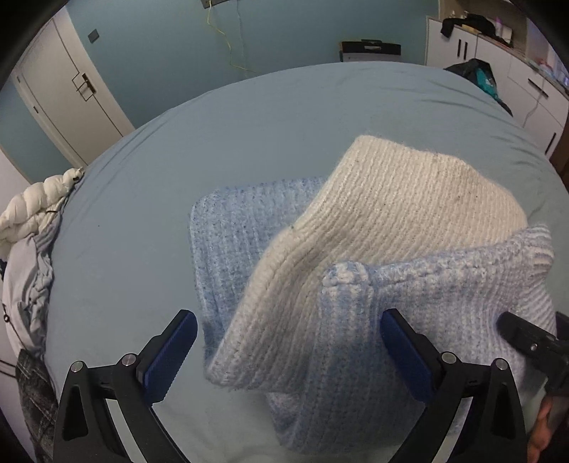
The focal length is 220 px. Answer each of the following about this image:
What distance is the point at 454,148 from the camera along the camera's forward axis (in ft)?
0.939

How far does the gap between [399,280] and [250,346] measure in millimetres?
90

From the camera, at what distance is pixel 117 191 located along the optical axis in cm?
39.7

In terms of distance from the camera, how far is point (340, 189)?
0.426 ft

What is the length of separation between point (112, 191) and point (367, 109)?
0.620 metres

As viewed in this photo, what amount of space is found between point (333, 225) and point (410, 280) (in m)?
0.056

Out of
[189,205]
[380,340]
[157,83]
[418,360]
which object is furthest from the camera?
[157,83]

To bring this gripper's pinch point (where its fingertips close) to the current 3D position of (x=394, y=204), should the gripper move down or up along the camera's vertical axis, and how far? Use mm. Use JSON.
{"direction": "up", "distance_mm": 62}

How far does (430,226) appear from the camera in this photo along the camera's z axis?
0.123m

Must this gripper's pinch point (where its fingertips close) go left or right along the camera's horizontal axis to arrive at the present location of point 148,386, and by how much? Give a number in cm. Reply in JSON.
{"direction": "left", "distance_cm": 5.0}

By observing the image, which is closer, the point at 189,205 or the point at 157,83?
the point at 189,205

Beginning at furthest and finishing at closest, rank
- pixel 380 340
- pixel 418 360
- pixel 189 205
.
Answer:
pixel 189 205
pixel 380 340
pixel 418 360

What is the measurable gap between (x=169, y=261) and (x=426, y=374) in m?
0.293

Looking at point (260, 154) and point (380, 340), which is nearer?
point (380, 340)

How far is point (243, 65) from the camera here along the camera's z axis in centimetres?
116.2

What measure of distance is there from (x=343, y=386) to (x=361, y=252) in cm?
7.9

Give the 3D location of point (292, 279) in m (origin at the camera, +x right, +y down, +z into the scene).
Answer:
(0.004, 0.018, 0.120)

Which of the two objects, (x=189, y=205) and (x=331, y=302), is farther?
(x=189, y=205)

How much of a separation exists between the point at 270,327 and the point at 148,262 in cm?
24.8

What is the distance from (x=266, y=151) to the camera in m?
0.339

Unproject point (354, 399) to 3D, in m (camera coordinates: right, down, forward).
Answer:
(0.038, 0.084, 0.096)

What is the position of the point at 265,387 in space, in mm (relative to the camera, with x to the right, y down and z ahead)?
(-12, 82, 110)

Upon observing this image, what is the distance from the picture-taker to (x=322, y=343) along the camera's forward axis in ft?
0.357

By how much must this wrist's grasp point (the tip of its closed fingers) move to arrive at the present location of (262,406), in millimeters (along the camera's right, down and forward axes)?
(-21, 111, 33)

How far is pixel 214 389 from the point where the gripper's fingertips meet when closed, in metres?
0.134

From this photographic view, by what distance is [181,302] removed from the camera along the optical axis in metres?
0.233

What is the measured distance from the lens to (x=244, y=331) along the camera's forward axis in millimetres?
108
